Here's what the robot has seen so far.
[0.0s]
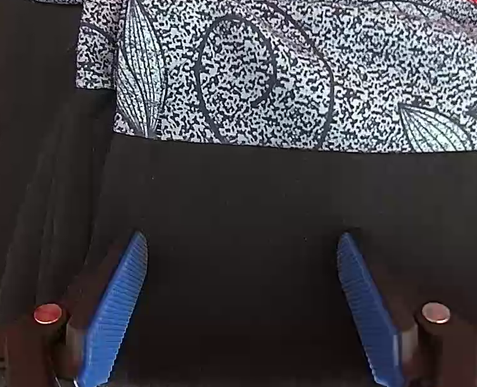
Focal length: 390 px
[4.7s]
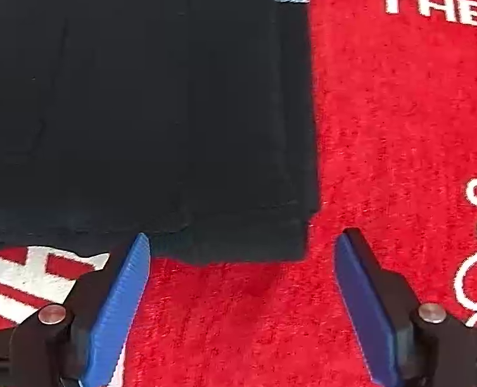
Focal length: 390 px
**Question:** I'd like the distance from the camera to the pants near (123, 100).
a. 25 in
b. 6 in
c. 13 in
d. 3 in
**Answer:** b

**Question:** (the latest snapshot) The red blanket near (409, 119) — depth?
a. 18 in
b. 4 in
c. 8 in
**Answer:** c

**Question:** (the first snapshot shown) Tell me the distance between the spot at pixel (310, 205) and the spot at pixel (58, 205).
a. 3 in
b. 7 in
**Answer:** a

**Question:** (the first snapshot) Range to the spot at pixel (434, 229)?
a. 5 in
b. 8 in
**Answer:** a

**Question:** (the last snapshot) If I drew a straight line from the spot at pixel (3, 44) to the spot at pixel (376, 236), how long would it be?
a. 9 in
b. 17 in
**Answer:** a

